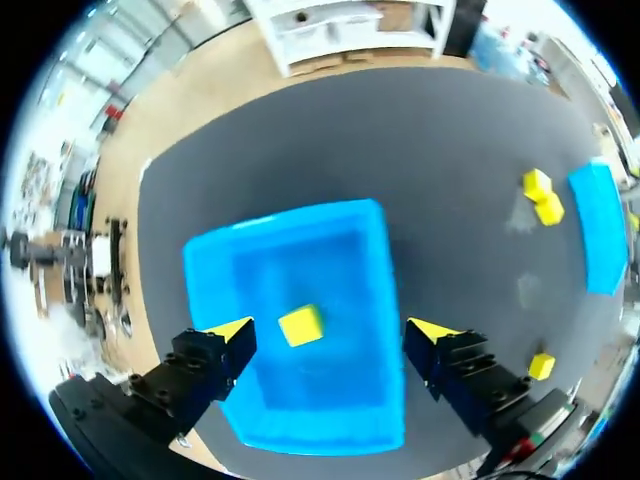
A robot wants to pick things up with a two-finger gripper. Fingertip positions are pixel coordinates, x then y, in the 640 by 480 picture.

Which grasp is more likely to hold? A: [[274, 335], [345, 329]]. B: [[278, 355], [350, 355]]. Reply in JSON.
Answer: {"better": "A", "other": "misses"}

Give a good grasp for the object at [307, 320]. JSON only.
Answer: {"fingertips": [[289, 303], [313, 342]]}

